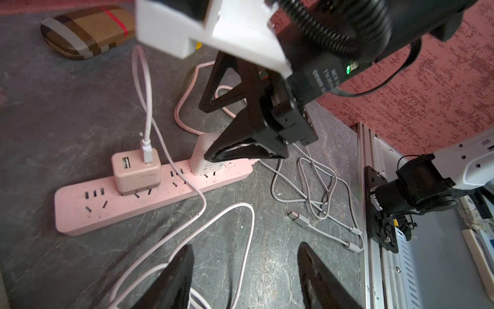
(1) How much does the wrist need to advance for the fingertips to be even with the power strip?
Solution: ~72 mm
(2) lateral delta fingertips to the power strip
Solution: left 156 mm
